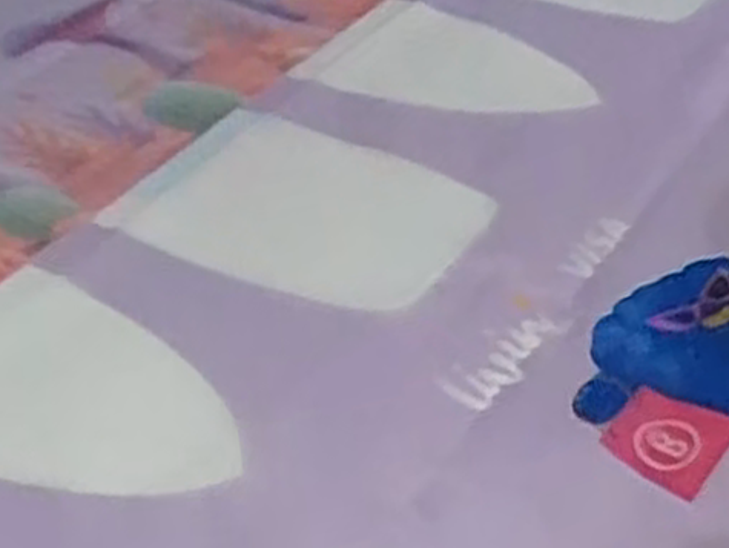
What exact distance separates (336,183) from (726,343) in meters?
0.311

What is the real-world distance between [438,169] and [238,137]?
0.502 feet

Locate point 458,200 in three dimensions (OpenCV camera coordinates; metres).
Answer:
(0.068, -0.053, 0.857)

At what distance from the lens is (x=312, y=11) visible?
105.9 cm

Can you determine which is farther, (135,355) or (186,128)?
(186,128)

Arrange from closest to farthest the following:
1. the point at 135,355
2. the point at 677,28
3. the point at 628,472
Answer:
1. the point at 628,472
2. the point at 135,355
3. the point at 677,28

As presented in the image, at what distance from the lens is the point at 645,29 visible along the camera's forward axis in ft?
3.314

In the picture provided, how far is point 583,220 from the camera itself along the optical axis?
797 millimetres

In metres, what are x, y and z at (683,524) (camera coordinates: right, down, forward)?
(0.164, 0.128, 0.594)

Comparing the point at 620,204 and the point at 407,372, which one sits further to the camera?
the point at 620,204

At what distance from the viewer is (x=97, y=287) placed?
2.496 ft

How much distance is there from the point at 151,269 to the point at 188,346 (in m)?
0.094

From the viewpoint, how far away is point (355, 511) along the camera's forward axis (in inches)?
24.38

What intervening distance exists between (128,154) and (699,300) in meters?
0.439

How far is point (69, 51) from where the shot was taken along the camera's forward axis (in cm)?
100.2

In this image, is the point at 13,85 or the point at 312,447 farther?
the point at 13,85

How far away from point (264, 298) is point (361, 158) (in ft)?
0.599

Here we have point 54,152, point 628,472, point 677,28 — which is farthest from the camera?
point 677,28

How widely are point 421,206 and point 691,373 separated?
258mm

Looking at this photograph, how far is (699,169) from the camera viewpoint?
83.6 centimetres

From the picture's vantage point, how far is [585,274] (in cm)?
75.6

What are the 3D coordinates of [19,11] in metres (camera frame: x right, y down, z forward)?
(-0.311, -0.237, 1.105)

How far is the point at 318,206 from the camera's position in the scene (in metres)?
0.859
